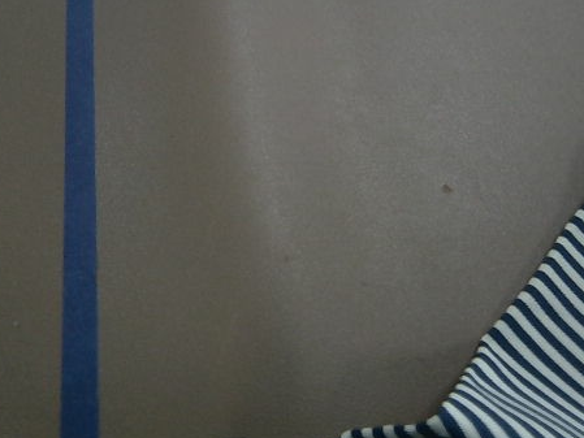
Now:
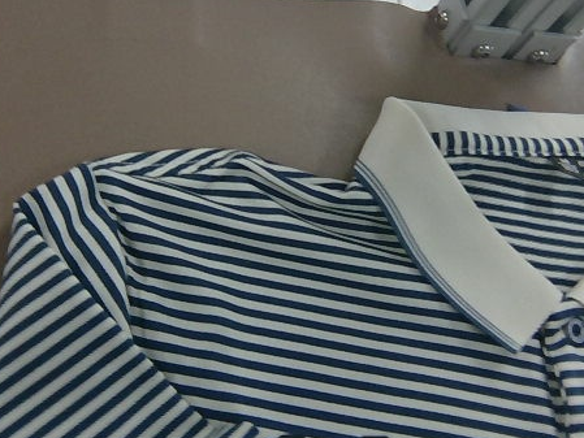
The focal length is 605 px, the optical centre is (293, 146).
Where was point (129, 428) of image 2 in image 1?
out of view
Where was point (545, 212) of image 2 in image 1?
out of view
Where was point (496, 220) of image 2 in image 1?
out of view
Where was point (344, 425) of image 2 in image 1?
out of view
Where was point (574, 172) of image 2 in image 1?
out of view
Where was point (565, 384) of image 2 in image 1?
out of view
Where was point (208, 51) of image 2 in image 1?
out of view
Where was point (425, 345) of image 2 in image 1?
out of view
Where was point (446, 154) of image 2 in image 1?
out of view
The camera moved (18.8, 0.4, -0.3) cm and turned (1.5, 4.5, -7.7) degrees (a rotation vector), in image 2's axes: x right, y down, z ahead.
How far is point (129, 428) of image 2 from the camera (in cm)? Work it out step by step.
In image 1: out of view, so can't triangulate
Depth ~ 19.4 cm
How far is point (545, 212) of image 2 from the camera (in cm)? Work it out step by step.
In image 1: out of view, so can't triangulate
Depth ~ 28.3 cm
